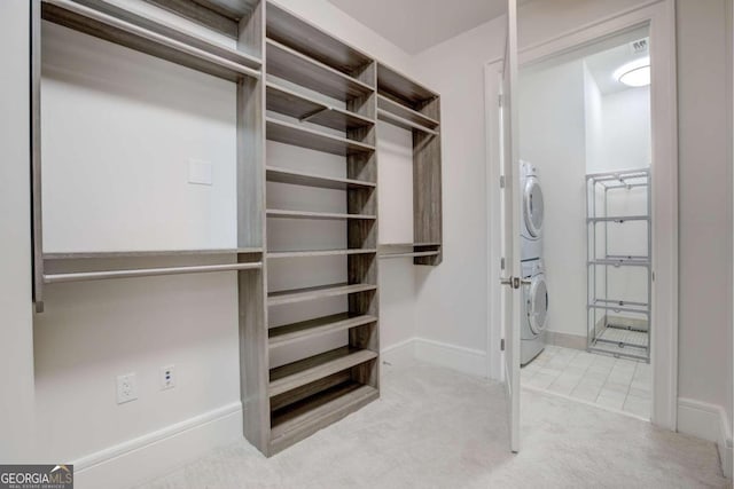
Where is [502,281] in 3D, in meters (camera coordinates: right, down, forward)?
(0.73, 0.20, 1.77)

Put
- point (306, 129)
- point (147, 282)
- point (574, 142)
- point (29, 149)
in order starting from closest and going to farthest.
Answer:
point (29, 149), point (147, 282), point (306, 129), point (574, 142)

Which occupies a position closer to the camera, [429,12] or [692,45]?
[692,45]

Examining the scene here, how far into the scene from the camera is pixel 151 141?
1499 mm

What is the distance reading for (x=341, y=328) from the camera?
1.98 m

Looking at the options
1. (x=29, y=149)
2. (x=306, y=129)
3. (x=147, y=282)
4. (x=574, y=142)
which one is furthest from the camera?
(x=574, y=142)

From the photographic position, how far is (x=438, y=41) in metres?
2.76

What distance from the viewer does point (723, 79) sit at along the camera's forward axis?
5.43ft

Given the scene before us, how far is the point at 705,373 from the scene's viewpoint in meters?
1.73

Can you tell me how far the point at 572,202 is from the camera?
339cm

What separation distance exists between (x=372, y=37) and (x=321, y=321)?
2.20 metres

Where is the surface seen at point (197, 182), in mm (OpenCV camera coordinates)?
(-836, -306, 1643)

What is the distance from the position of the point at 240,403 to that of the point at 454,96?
2.66 metres

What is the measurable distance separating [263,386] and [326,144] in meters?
1.42

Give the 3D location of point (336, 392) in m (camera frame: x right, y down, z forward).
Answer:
(-0.20, 0.95, 2.14)

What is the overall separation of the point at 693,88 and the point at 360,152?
6.00ft

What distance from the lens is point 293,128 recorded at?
69.2 inches

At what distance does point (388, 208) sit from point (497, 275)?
0.98 metres

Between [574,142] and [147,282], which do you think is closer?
[147,282]

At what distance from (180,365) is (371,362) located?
113cm

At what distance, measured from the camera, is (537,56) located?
228 centimetres

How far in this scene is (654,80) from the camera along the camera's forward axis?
5.98 feet
